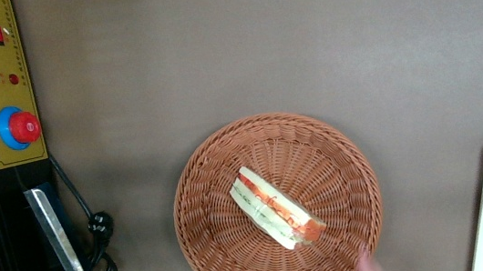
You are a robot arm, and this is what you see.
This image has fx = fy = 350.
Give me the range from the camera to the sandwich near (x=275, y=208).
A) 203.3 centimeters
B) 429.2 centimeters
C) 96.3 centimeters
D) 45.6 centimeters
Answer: D
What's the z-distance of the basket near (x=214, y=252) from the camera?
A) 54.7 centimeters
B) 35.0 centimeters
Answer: A
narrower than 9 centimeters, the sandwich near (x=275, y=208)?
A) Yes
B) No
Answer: A
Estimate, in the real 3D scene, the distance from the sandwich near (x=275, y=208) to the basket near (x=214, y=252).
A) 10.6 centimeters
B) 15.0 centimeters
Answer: B
